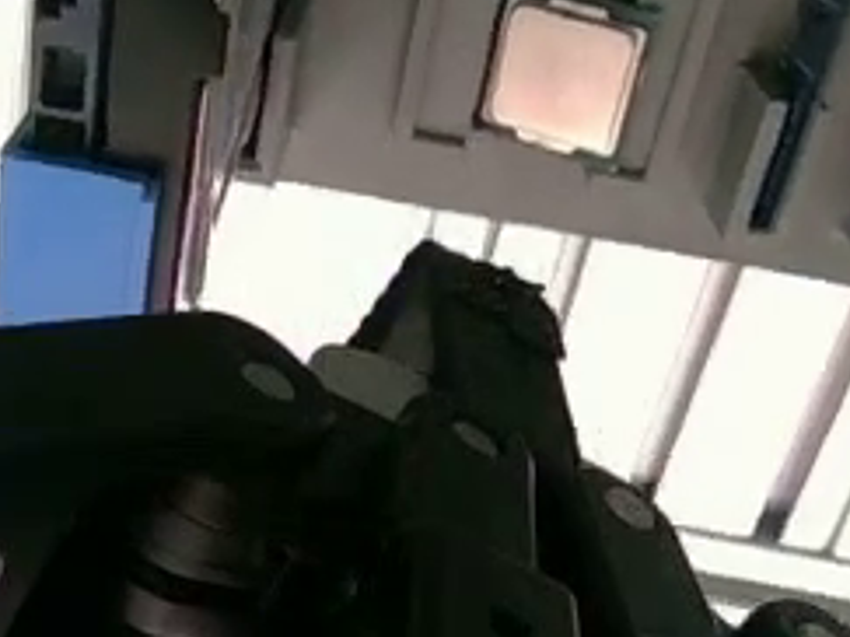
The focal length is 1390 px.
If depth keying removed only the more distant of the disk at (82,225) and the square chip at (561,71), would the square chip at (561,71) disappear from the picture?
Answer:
yes
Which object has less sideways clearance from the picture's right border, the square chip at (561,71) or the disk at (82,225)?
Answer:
the square chip
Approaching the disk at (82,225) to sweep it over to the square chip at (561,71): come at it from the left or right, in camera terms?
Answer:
left
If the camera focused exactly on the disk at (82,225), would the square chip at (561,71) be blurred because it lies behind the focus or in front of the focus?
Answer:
behind the focus
